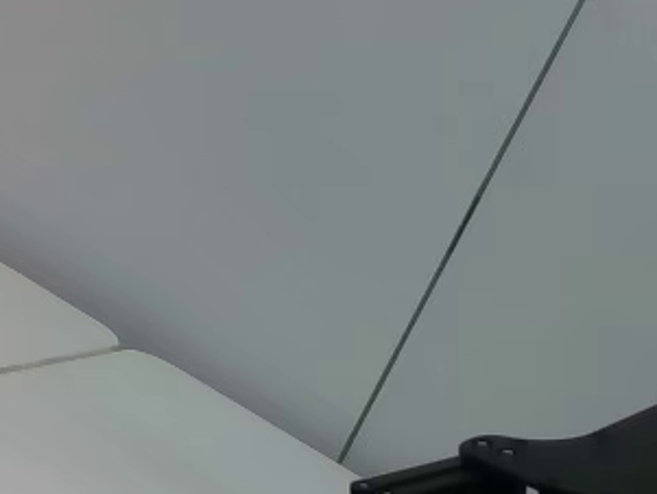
The photo places the surface at (426, 145) at a depth of 0.892 m.
The segment joining the surface at (60, 219) and the surface at (51, 429) has a length of 0.282 m.
The distance from the camera to the surface at (304, 173) comes out to 0.912 m.
Relative to the camera, the surface at (60, 219) sits at a depth of 0.954 m.
